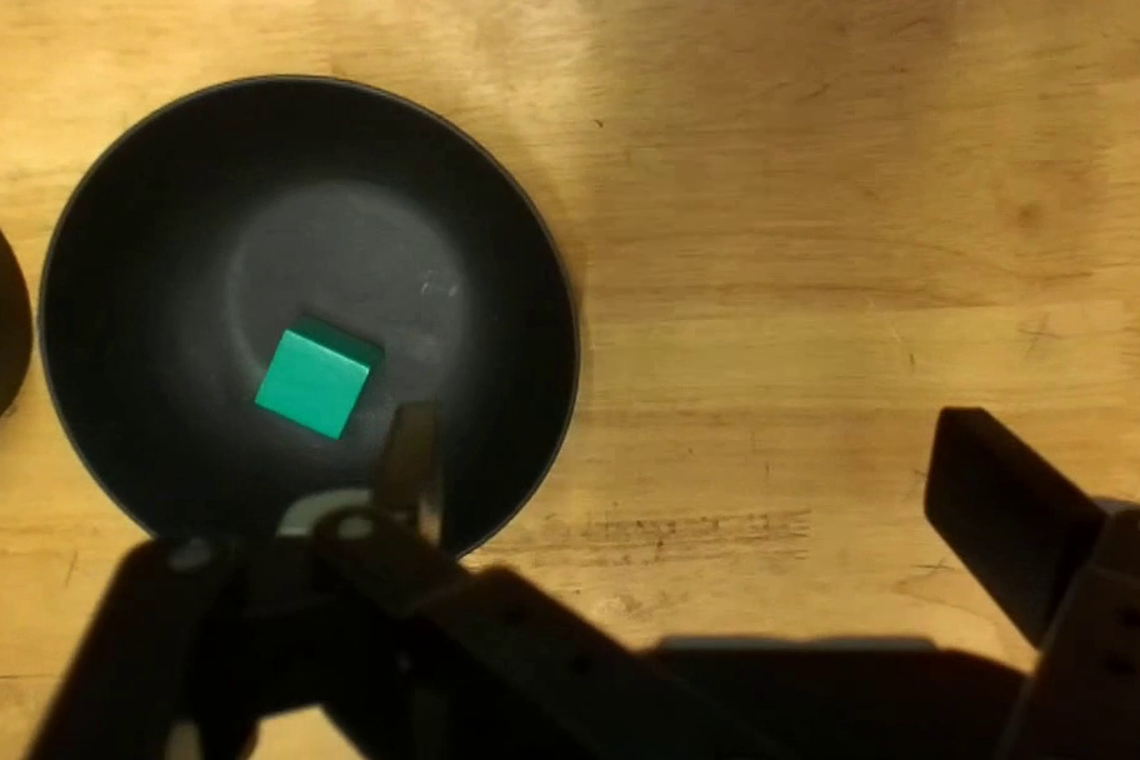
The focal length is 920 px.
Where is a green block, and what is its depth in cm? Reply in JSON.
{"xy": [323, 361], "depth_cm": 33.1}
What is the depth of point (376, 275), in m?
0.346
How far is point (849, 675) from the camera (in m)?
0.092
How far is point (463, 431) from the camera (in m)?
0.344
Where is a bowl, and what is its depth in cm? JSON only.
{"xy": [295, 201], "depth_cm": 34.1}
